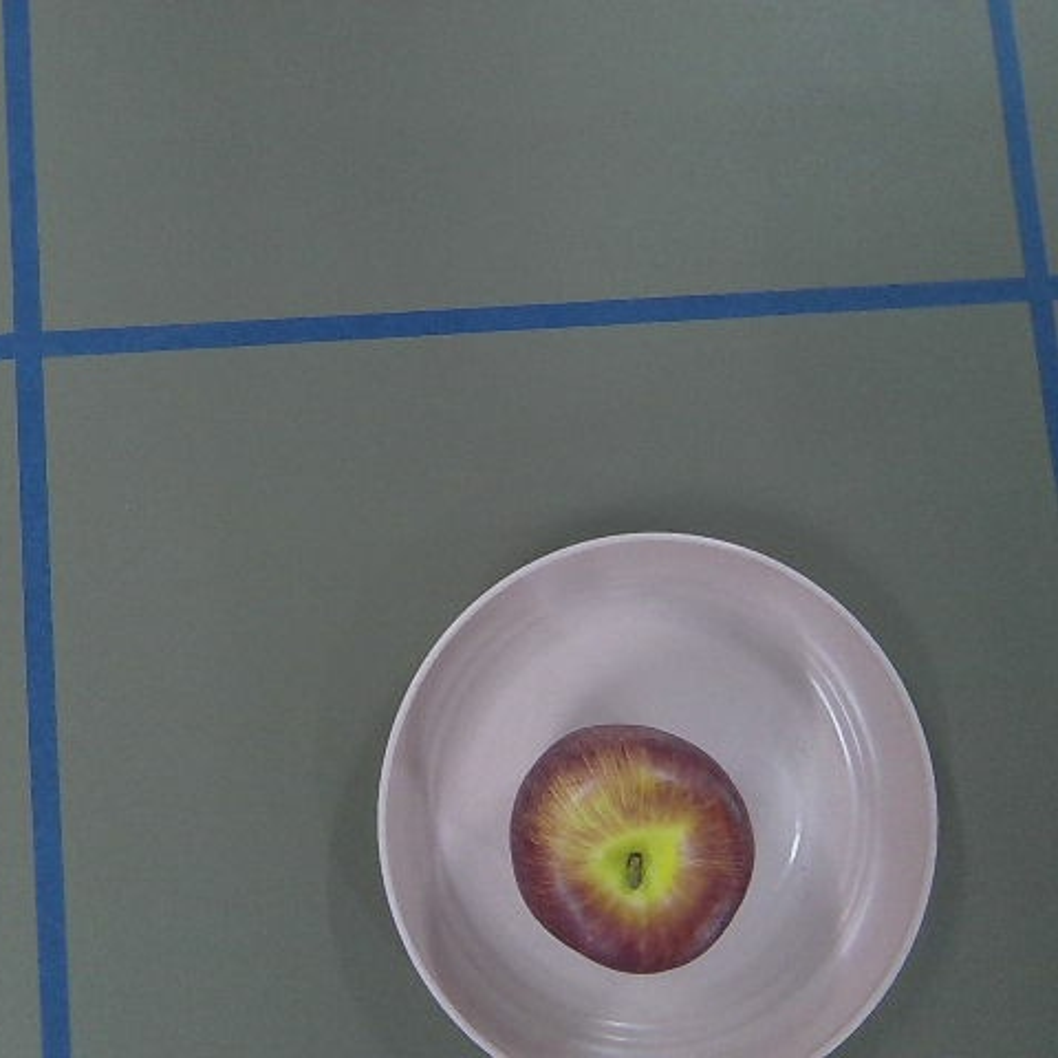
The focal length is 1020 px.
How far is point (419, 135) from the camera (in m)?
0.412
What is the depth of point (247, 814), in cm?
38.2
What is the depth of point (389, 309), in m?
0.405
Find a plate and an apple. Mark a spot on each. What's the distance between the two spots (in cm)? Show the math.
Plate: pixel (693, 638), depth: about 39.2 cm
Apple: pixel (629, 825), depth: about 31.8 cm
Offset across the image: about 6.3 cm
Depth offset = 39.2 - 31.8 = 7.4 cm
Total distance = sqrt(offset across the image^2 + depth offset^2) = sqrt(6.3^2 + 7.4^2) = 9.7 cm
